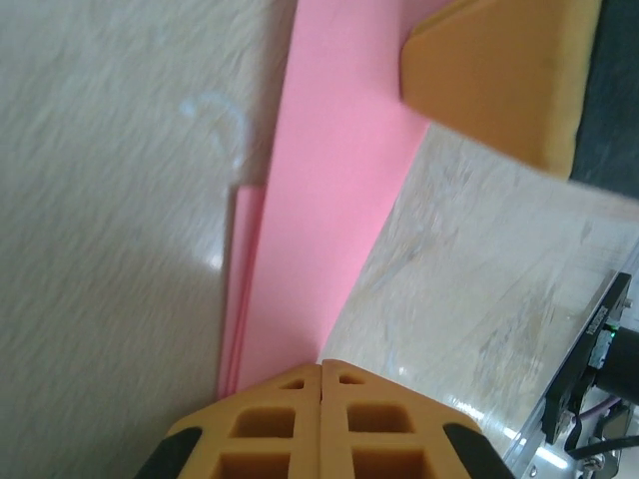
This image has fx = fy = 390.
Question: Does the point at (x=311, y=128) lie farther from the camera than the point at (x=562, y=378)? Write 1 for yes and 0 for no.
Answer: 0

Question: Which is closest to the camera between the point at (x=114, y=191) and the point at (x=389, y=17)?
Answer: point at (x=114, y=191)

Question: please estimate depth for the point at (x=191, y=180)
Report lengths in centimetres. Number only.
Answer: 6.2

